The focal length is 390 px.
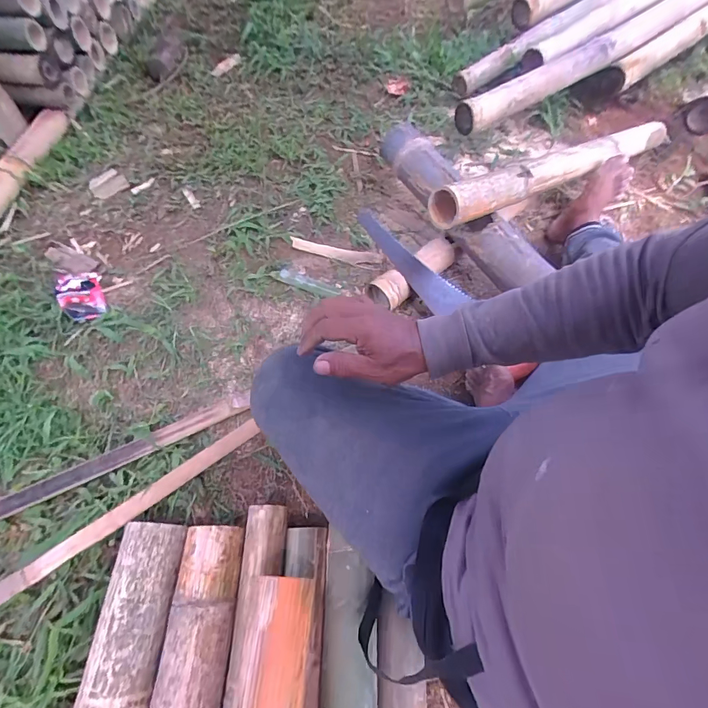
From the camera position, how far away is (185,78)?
121.4cm

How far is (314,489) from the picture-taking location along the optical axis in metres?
0.449

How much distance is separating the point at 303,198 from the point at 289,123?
0.334 meters

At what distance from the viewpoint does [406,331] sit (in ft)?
1.311

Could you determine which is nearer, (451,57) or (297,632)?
(297,632)

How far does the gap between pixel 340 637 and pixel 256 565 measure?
0.140 meters

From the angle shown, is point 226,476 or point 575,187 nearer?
point 226,476

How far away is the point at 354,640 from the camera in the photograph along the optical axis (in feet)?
1.564

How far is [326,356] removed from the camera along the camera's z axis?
400 mm

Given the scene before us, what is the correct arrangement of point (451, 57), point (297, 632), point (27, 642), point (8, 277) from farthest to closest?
1. point (451, 57)
2. point (8, 277)
3. point (27, 642)
4. point (297, 632)

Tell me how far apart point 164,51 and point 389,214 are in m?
0.839

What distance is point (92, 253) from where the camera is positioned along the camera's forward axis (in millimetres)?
887

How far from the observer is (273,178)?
40.78 inches

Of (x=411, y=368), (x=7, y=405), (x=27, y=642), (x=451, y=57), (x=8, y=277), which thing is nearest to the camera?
(x=411, y=368)

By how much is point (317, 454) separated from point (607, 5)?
1903mm

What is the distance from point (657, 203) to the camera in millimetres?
1091

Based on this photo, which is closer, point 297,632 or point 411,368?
point 411,368

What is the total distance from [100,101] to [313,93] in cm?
62.1

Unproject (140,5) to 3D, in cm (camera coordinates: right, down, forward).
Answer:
(-71.2, -116.0, 131.1)

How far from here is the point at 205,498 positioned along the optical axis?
2.101ft

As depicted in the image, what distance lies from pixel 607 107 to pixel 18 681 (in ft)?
6.246

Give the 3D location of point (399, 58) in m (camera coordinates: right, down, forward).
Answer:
(0.156, -1.014, 1.352)

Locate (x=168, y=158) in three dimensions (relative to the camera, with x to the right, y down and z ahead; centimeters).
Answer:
(-49.2, -51.7, 104.4)
